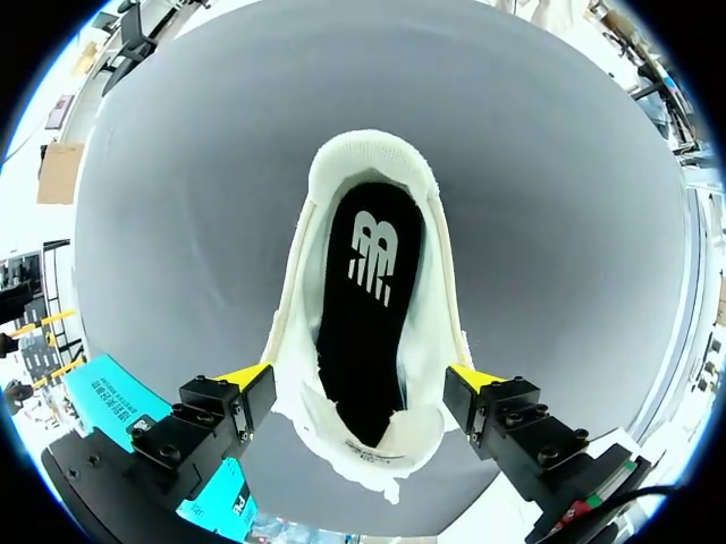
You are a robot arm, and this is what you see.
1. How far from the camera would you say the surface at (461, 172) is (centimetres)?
About 17.5 cm from the camera.
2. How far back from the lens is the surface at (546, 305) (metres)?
Depth: 0.183 m.
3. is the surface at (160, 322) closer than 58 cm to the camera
yes
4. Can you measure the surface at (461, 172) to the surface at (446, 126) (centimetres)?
Approximately 4.5 cm.
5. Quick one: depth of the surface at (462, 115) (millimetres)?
165 mm or so.
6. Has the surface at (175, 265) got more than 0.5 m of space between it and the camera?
no
